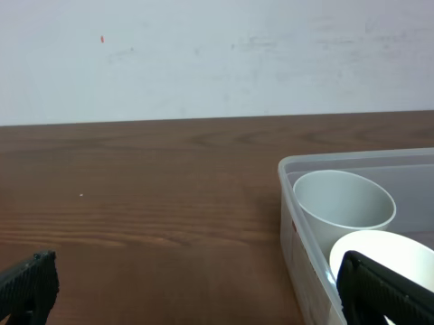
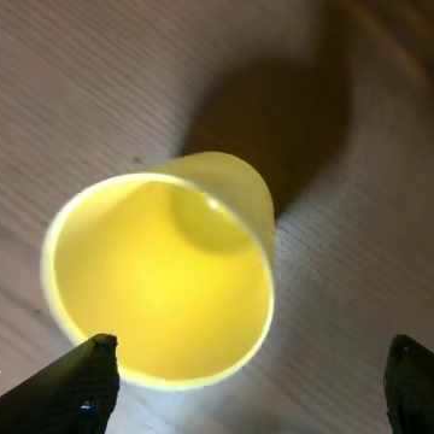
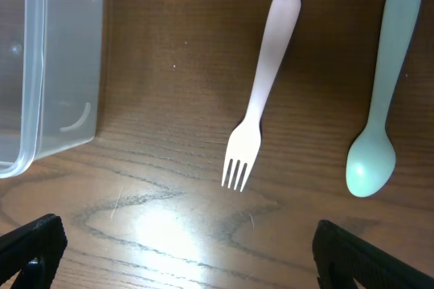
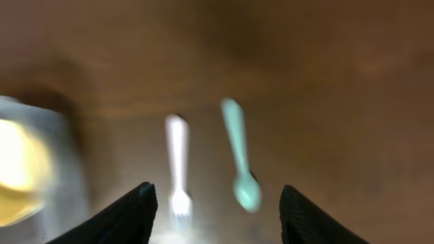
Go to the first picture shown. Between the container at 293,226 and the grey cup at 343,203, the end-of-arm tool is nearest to the container.
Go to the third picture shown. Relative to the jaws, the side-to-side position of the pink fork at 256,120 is 5.8 cm right.
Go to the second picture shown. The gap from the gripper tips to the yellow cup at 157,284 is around 8.2 cm.
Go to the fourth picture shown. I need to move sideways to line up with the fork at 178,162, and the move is 5.4 cm left.
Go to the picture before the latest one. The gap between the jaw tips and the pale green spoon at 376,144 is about 18.2 cm.
